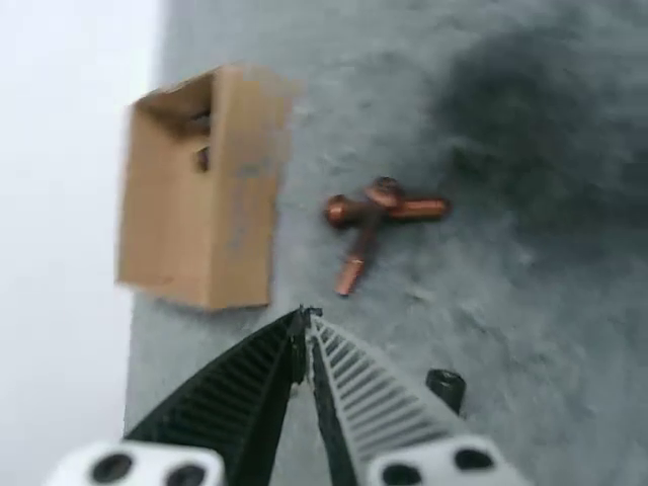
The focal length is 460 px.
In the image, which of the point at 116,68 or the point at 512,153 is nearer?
the point at 512,153

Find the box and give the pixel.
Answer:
[204, 193]

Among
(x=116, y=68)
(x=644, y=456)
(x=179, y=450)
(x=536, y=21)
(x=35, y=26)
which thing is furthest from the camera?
(x=116, y=68)

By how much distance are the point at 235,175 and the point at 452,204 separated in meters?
0.138

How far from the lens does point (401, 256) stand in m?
0.243

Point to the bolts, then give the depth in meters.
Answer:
[377, 219], 0.238 meters

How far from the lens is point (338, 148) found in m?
0.281

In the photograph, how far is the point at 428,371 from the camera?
0.751 ft

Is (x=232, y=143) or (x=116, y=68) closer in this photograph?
(x=232, y=143)

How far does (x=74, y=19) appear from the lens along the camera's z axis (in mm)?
414

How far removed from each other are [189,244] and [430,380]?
26.7 centimetres

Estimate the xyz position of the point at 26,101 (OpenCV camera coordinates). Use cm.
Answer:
(-25.9, -12.2, 39.9)

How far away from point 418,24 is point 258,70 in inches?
5.82

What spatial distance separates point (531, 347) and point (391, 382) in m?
0.119

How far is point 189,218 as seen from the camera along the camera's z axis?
415 millimetres

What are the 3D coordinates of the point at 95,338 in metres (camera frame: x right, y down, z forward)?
(-0.231, 0.097, 0.464)

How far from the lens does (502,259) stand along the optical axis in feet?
0.666

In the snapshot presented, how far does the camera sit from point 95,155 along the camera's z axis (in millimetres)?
442

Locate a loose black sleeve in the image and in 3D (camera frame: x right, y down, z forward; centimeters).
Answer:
(446, 385), at (5.5, 6.5, 20.8)

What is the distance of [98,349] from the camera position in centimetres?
46.8
